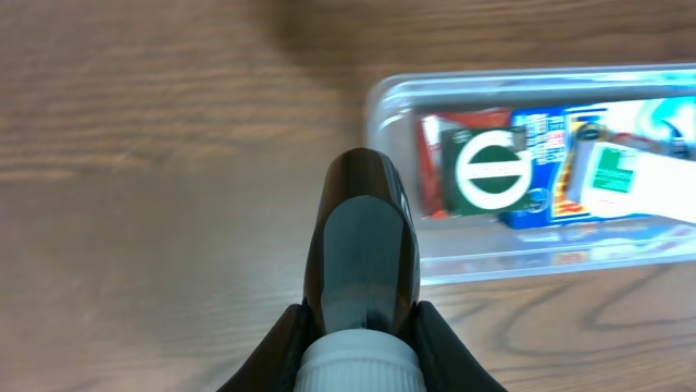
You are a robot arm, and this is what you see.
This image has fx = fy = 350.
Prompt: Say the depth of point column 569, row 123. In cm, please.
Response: 29.2 centimetres

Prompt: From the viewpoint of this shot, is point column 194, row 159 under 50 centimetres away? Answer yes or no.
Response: yes

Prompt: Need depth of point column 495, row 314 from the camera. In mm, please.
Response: 344 millimetres

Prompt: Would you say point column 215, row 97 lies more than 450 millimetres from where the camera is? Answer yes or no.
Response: no

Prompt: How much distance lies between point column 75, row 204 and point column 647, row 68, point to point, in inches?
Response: 20.8 inches

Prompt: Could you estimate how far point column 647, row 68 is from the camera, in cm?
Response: 32.9 centimetres

